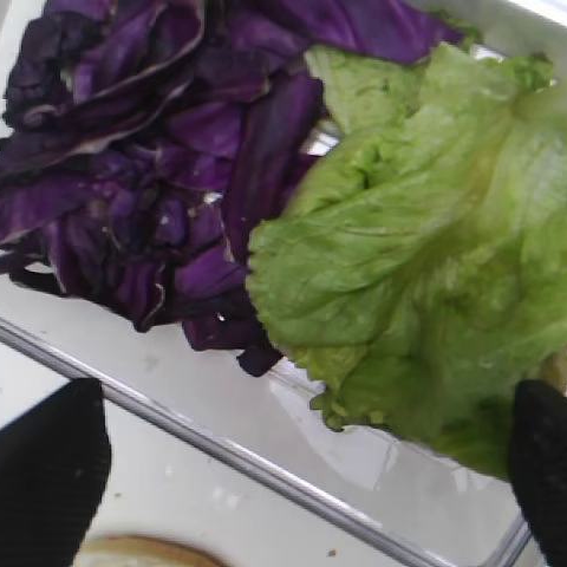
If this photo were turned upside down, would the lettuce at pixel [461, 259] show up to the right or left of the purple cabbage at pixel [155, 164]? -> left
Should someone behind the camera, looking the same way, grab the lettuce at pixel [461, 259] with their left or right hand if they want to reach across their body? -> left
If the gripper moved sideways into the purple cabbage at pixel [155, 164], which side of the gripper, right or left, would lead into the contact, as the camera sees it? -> left
